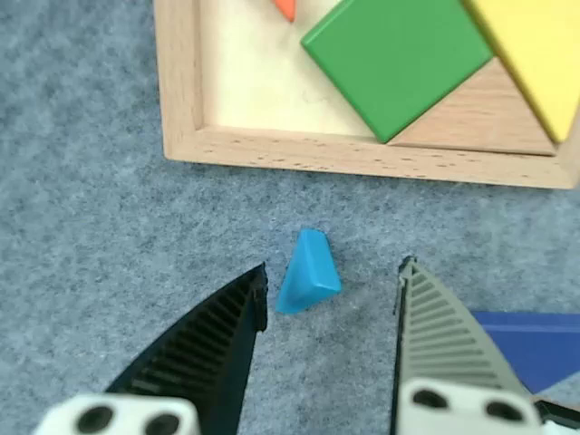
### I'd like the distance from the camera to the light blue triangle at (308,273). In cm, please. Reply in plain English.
About 11.7 centimetres.

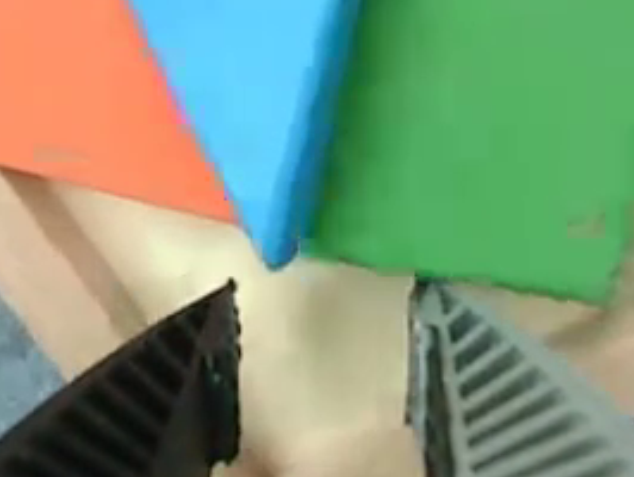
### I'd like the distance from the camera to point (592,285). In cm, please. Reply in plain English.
About 11.6 centimetres.

